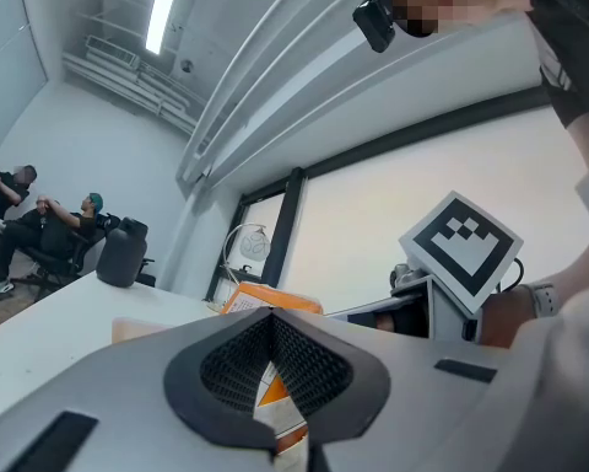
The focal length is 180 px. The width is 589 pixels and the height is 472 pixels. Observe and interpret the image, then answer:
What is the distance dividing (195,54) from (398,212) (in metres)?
2.92

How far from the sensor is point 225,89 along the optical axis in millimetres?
965

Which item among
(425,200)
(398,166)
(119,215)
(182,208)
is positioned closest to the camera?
(425,200)

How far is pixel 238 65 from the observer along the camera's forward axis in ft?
2.61

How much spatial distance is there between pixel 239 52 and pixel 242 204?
1.48 metres

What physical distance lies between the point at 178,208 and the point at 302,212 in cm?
221.2

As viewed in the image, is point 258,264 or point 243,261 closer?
point 258,264

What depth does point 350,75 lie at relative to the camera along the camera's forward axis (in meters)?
0.80

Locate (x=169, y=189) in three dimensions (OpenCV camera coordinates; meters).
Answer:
(-1.903, -0.685, 2.396)

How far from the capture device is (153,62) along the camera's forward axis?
1.57 m

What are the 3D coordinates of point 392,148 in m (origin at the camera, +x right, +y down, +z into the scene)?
(0.546, -0.464, 0.904)

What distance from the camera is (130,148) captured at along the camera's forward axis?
1.92 m

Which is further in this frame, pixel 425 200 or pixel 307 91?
pixel 307 91

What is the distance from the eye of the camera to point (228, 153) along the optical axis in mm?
1779

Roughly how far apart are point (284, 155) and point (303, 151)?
0.510 feet

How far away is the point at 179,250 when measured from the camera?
7.276ft

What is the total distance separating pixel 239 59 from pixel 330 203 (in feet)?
3.38

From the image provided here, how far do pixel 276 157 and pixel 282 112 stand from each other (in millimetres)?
333

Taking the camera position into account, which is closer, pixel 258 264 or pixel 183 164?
pixel 258 264

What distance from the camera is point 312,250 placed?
112.3cm

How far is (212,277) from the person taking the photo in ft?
6.00

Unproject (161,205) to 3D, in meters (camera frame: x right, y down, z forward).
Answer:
(-1.976, -0.419, 2.311)

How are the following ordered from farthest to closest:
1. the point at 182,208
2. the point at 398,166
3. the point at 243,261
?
the point at 182,208 > the point at 243,261 > the point at 398,166
